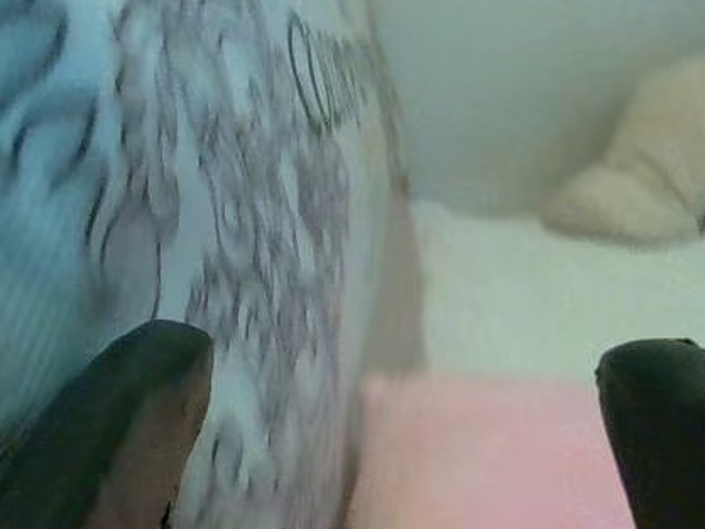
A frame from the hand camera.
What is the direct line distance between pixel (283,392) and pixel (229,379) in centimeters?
~4.4 cm
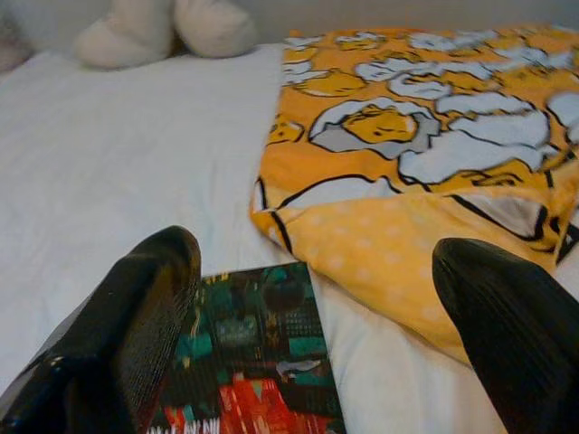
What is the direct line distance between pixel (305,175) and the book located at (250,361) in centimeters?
~24.2 cm
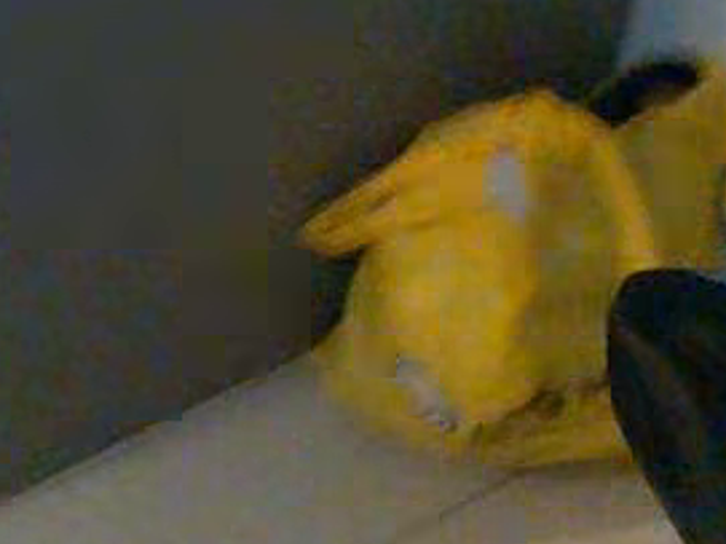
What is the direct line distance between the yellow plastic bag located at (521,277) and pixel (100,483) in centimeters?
~39.1 cm
